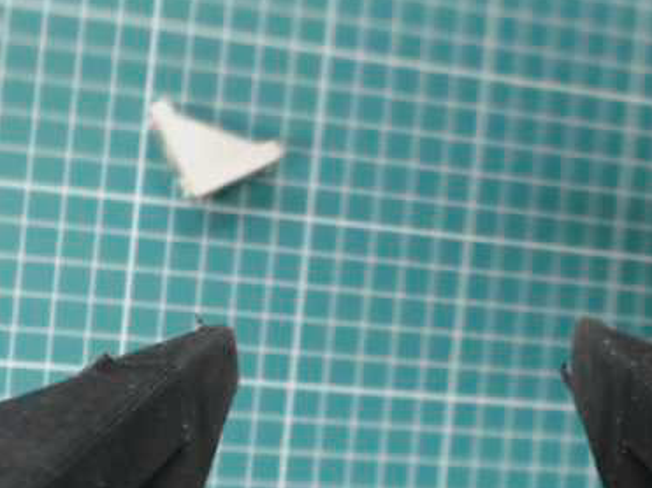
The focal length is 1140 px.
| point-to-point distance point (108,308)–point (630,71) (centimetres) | 17.6 |
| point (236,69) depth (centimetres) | 33.6 |
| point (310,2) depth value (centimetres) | 34.0 |
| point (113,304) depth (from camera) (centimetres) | 33.0 |
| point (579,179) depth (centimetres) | 35.5 |
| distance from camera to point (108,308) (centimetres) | 33.0 |
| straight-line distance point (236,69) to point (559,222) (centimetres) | 10.9 |
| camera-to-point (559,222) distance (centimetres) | 35.4 |
